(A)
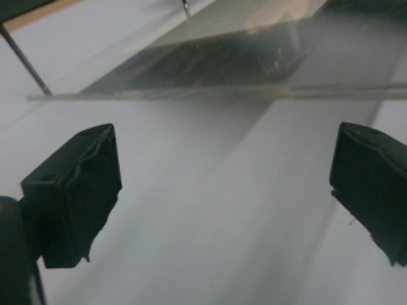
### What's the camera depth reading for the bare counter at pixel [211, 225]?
About 168 millimetres

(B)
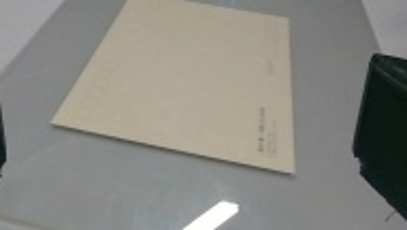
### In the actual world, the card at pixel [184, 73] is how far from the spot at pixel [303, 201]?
About 118 millimetres

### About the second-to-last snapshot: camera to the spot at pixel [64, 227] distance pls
About 73 millimetres

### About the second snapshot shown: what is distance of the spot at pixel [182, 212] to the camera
About 214 millimetres

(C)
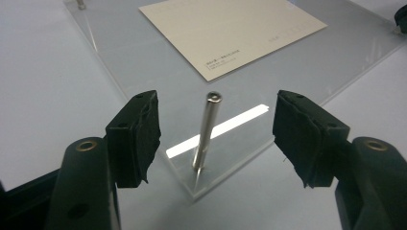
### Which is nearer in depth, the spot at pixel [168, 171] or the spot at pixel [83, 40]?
The spot at pixel [168, 171]

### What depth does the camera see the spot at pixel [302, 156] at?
About 85 millimetres

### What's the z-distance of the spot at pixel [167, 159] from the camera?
About 159 millimetres

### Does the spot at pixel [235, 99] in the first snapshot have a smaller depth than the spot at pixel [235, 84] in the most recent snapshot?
Nope

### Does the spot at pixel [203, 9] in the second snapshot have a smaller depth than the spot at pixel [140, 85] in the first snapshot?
Nope

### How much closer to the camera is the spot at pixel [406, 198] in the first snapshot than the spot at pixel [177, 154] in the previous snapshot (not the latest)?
172 millimetres

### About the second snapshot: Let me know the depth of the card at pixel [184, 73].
About 306 millimetres

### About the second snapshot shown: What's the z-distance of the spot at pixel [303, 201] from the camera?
About 233 millimetres

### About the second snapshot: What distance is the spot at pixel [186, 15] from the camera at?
About 375 millimetres

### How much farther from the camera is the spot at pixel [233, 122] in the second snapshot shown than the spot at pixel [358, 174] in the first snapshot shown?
183 millimetres

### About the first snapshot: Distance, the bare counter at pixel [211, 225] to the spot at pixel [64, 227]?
About 105 millimetres

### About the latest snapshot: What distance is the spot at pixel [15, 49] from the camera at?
About 209 millimetres

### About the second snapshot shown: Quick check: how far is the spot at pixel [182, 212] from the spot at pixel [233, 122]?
About 75 millimetres

